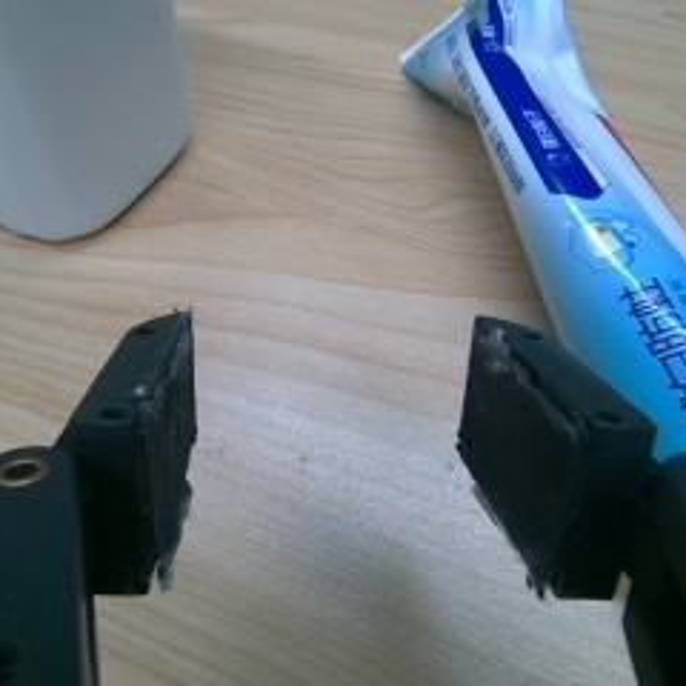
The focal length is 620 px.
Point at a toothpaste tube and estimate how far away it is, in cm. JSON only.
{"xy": [653, 321], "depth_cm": 11.8}
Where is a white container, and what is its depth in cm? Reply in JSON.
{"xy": [10, 101], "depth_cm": 14.1}
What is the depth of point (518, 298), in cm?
16.6
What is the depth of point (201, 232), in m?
0.18
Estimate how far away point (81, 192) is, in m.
0.17
